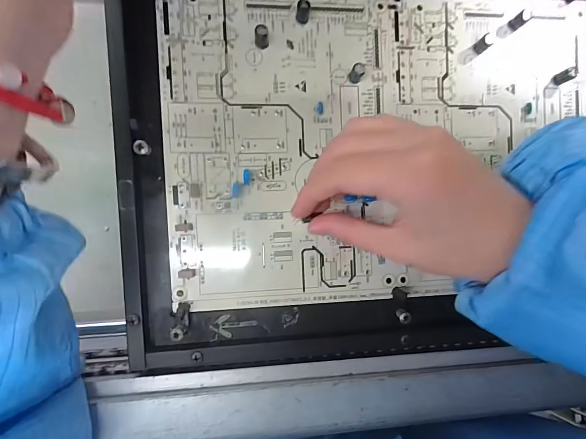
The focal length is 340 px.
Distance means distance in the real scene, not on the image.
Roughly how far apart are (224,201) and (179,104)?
0.207ft

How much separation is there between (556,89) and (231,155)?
226mm

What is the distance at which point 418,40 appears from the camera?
22.6cm

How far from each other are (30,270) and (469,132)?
24.8 cm

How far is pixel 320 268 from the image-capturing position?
21.7cm

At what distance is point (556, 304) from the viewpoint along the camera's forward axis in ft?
0.44

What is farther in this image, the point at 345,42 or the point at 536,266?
the point at 345,42

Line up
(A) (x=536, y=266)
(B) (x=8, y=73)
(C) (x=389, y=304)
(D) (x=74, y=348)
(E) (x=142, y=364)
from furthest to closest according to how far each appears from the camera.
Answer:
(C) (x=389, y=304)
(E) (x=142, y=364)
(D) (x=74, y=348)
(A) (x=536, y=266)
(B) (x=8, y=73)

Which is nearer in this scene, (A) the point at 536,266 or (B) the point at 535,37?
(A) the point at 536,266

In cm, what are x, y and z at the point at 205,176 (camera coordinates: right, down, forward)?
(-5.3, -2.6, 21.3)

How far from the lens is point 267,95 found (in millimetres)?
217

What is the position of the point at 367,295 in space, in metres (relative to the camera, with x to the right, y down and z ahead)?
(0.049, 0.050, 0.218)

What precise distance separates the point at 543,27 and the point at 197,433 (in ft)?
1.14

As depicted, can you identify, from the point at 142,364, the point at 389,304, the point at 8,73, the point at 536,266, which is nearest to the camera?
the point at 8,73

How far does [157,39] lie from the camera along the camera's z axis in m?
0.21

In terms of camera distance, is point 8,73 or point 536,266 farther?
point 536,266

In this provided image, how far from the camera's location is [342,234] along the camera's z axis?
0.18m

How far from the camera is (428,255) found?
0.16 meters

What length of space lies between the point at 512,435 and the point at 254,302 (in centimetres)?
19.4

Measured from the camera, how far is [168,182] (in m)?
0.21

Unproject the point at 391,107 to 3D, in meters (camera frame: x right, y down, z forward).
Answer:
(0.065, -0.073, 0.224)

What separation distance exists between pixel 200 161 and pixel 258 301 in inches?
3.68

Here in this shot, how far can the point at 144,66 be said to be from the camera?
0.21 metres
